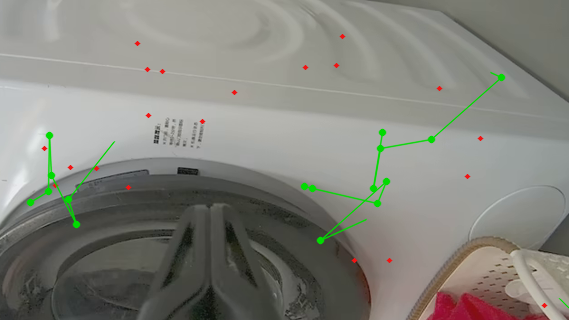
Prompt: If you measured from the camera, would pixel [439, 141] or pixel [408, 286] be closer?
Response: Pixel [439, 141].

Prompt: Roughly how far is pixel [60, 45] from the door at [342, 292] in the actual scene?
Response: Approximately 40.0 centimetres.

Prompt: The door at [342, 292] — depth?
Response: Approximately 50.1 centimetres.

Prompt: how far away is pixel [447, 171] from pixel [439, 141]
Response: Approximately 3.8 centimetres.

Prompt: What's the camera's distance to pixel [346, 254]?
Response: Approximately 47.5 centimetres.

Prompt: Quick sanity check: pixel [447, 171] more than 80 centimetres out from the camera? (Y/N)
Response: N.

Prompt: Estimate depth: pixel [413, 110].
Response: Approximately 48.4 centimetres.

